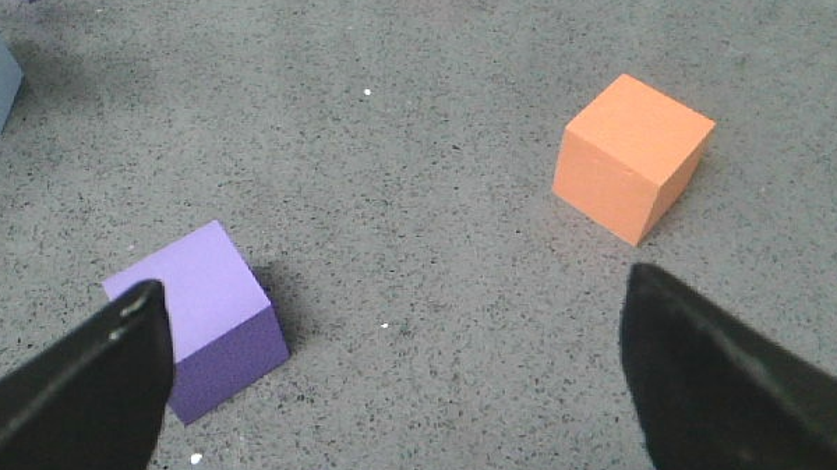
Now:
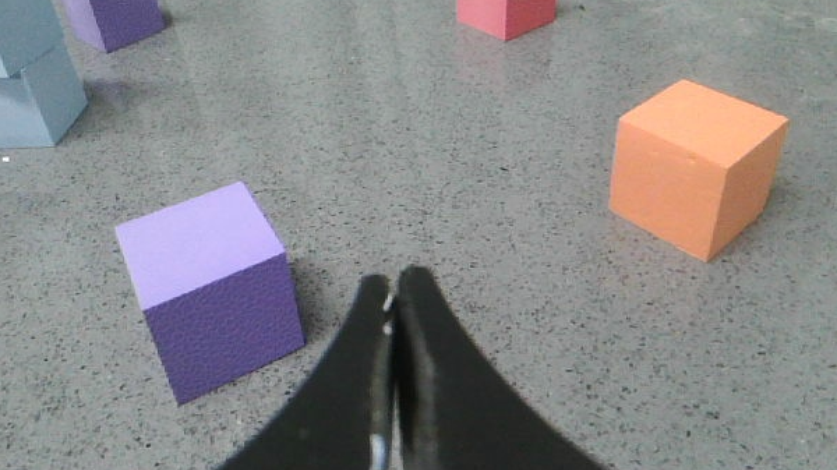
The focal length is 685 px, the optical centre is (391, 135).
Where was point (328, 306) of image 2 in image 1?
[306, 312]
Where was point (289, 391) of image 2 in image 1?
[281, 404]
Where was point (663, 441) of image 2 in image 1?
[596, 428]
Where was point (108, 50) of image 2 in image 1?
[30, 0]
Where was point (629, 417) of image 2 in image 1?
[570, 408]
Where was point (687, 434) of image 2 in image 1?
[615, 420]
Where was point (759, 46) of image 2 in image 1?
out of view
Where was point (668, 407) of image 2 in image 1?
[601, 396]
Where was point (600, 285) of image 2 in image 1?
[545, 275]
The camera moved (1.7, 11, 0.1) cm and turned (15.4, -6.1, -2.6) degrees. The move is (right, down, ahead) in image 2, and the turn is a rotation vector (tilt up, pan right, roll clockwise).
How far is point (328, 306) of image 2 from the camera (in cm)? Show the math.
Match in image 1: (306, 312)
Lens distortion: small
Without the rotation = (306, 312) rotated by (-15.4, 6.1, 2.6) degrees = (361, 523)
Shift in y = 523 - 306 = 217 px
Pixels from centre = 523 - 135 = 388 px
Depth = (focal length × move down - pixels from centre × move ahead) / shift = (685 × 11 - 388 × 0.1) / 217 = (7535 - 38.8) / 217 = 7496.2 / 217 = 34.5 cm
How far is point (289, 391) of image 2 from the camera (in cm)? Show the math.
Match in image 1: (281, 404)
Lens distortion: small
Without the rotation = (281, 404) rotated by (-15.4, 6.1, 2.6) degrees = (325, 638)
Shift in y = 638 - 391 = 247 px
Pixels from centre = 638 - 135 = 503 px
Depth = (focal length × move down - pixels from centre × move ahead) / shift = (685 × 11 - 503 × 0.1) / 247 = (7535 - 50.3) / 247 = 7484.7 / 247 = 30.3 cm
